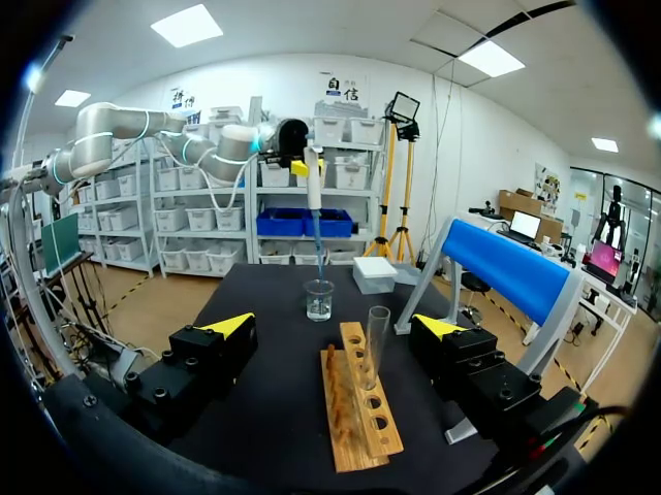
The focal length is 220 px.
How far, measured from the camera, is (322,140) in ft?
5.768

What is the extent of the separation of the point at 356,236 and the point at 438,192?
1349mm

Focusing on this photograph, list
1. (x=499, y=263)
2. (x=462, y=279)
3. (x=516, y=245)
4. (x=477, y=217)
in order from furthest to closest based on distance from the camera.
1. (x=477, y=217)
2. (x=462, y=279)
3. (x=499, y=263)
4. (x=516, y=245)

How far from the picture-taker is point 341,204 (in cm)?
244.2

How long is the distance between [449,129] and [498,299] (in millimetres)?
2171

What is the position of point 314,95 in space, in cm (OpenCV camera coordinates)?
(-22.8, -163.1, 201.9)

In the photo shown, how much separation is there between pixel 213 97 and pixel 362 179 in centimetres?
205.5

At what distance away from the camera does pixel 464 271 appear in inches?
80.72

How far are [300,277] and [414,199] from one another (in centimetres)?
219.4

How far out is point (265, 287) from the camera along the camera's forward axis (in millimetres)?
621

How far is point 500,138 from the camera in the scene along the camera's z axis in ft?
7.623

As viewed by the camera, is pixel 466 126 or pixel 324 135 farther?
pixel 466 126

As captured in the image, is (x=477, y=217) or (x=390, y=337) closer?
(x=390, y=337)

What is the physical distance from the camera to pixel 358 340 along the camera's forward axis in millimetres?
320

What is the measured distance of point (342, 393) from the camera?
28.5 cm

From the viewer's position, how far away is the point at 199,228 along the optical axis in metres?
1.877

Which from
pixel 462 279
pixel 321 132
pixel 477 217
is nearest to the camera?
pixel 462 279

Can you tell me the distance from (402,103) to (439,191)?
140.1 cm

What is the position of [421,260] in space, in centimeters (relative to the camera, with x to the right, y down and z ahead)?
(115.3, 24.4, 273.2)

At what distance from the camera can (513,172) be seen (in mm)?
2497

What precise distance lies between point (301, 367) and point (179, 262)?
2.197m

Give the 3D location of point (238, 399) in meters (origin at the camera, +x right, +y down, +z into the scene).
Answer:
(-0.156, 0.254, 0.257)
